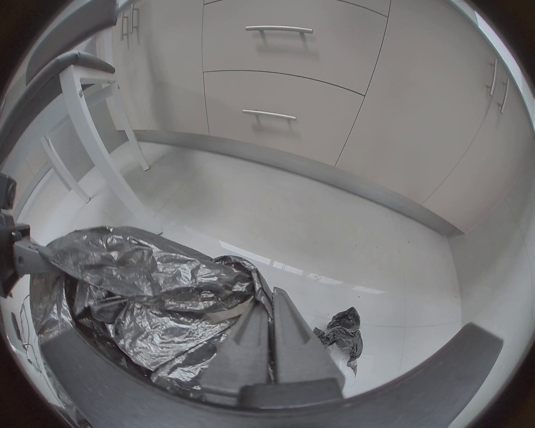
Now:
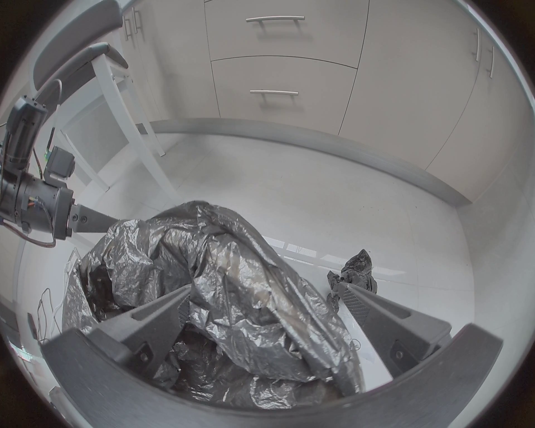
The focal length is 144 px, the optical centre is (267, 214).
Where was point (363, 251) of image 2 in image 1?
[352, 308]
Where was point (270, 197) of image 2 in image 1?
[256, 233]
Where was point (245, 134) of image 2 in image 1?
[236, 154]
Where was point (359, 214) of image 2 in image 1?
[351, 255]
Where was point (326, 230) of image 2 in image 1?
[315, 275]
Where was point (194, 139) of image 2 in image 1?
[182, 154]
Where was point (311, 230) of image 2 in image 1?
[298, 274]
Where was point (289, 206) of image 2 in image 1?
[276, 246]
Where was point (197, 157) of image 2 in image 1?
[182, 176]
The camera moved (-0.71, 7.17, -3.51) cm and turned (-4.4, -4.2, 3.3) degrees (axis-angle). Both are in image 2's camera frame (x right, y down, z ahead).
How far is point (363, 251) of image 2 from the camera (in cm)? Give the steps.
In image 1: (352, 308)
Lens distortion: too large to triangulate
Depth: about 23.8 cm
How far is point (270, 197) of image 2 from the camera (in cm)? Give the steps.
In image 1: (256, 233)
Lens distortion: small
Corrected for the turn = (256, 233) rotated by (4.4, 4.2, -3.3) degrees = (267, 222)
Disparity in y = 222 - 197 = 25 px
Pixels from centre = 222 - 214 = 8 px
Depth = (focal length * move down - pixels from centre * move ahead) / disparity = (144 * 7.17 - 8 * (-3.51)) / 25 = (1032.48 - (-28.08)) / 25 = 1060.56 / 25 = 42.4 cm
